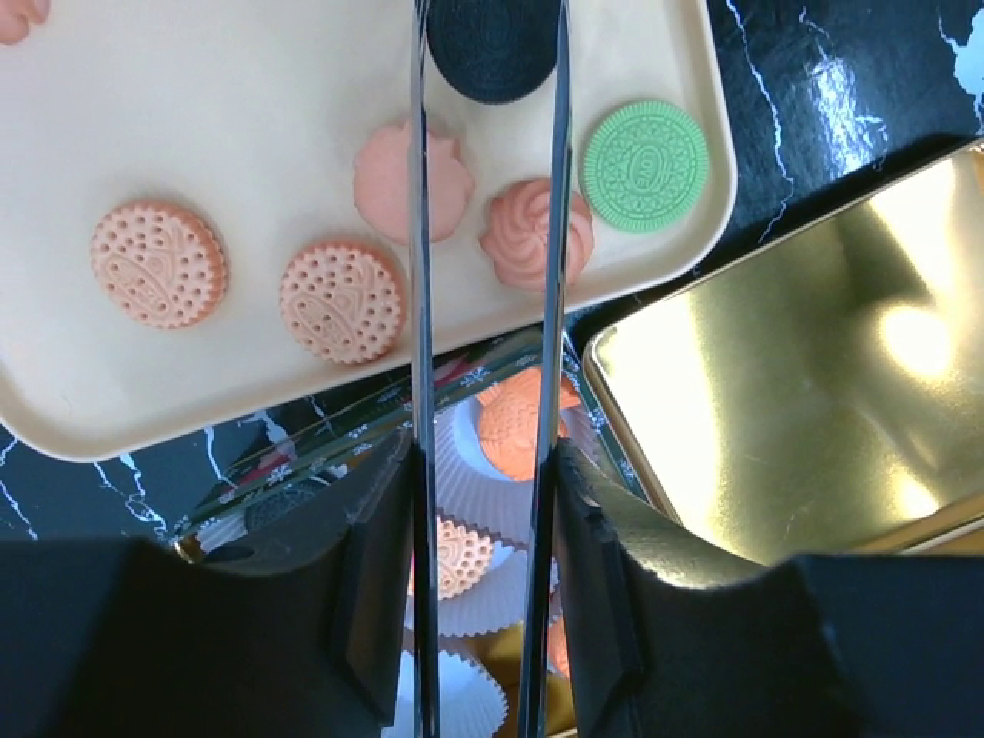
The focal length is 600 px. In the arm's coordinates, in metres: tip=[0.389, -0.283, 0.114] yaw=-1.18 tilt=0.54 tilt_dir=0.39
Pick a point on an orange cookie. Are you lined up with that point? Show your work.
Orange cookie: at (343, 311)
Where the gripper would land: (488, 383)
Error right in the image ≈ -0.055 m
Error up in the image ≈ 0.015 m
Image right, in the arm's axes = (cos(yaw), sin(yaw)) = (cos(-1.18), sin(-1.18)) = (0.381, -0.925)
Image up, in the arm's axes = (-sin(yaw), cos(yaw)) = (0.925, 0.381)
Move = error right * image right + error up * image up = -0.055 * (0.381, -0.925) + 0.015 * (0.925, 0.381) = (-0.007, 0.057) m
Target = tip + move = (0.389, -0.283) + (-0.007, 0.057) = (0.382, -0.226) m
Length of the move = sqrt((-0.007)^2 + 0.057^2) = 0.057 m
Lined up (within 0.02 m)? 0.057 >= 0.02, so no
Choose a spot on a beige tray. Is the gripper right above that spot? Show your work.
Beige tray: at (234, 108)
Where the gripper would land: (488, 383)
Error right in the image ≈ -0.092 m
Error up in the image ≈ 0.087 m
Image right, in the arm's axes = (cos(yaw), sin(yaw)) = (cos(-1.18), sin(-1.18)) = (0.381, -0.925)
Image up, in the arm's axes = (-sin(yaw), cos(yaw)) = (0.925, 0.381)
Move = error right * image right + error up * image up = -0.092 * (0.381, -0.925) + 0.087 * (0.925, 0.381) = (0.045, 0.118) m
Target = tip + move = (0.389, -0.283) + (0.045, 0.118) = (0.434, -0.165) m
Length of the move = sqrt(0.045^2 + 0.118^2) = 0.126 m
Lined up (within 0.02 m)? 0.126 >= 0.02, so no
